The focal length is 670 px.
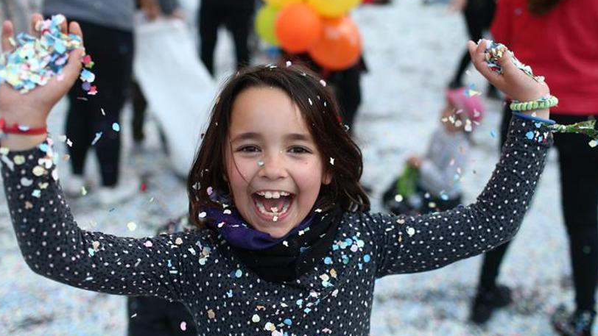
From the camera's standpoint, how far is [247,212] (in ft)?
3.59

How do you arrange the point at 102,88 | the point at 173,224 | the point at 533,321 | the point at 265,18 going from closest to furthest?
the point at 173,224
the point at 533,321
the point at 102,88
the point at 265,18

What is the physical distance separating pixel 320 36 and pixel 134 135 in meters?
1.26

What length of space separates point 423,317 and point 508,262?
0.56 metres

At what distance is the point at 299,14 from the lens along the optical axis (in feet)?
10.1

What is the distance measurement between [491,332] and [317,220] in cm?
136

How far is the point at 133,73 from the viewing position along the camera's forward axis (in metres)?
3.44

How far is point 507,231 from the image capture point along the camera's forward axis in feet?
3.78

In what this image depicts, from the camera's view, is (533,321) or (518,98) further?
(533,321)

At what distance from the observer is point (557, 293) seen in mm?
2482

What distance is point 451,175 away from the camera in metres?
2.65

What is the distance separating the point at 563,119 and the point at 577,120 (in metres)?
0.04

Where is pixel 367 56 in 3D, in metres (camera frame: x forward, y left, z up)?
(5.81, -0.60, 0.97)

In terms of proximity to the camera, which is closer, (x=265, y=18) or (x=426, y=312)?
(x=426, y=312)

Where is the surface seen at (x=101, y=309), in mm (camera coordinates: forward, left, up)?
(2300, 673, -485)

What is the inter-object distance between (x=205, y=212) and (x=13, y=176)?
0.36 m

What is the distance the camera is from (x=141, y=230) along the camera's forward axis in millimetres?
2804

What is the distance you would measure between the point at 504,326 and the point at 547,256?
0.57 m

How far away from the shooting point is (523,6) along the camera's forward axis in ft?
6.56

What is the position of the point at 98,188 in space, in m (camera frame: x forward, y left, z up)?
(3.22, 0.96, -0.10)

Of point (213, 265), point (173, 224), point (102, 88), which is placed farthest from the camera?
point (102, 88)

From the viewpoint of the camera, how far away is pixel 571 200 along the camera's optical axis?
2.03 metres
